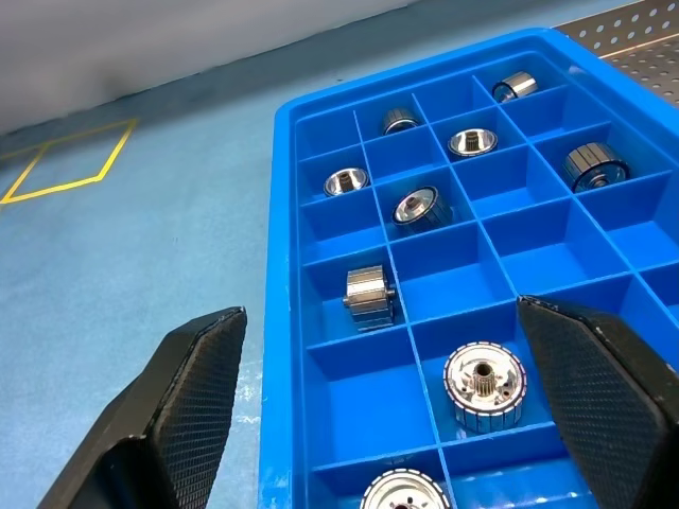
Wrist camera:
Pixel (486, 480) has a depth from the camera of 169 mm.
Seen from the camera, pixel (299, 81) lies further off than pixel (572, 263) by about 281 mm.
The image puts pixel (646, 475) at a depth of 62 mm.
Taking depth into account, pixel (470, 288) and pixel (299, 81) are 381 mm apart.
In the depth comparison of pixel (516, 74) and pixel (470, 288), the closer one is pixel (470, 288).
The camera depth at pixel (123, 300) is 323 mm.
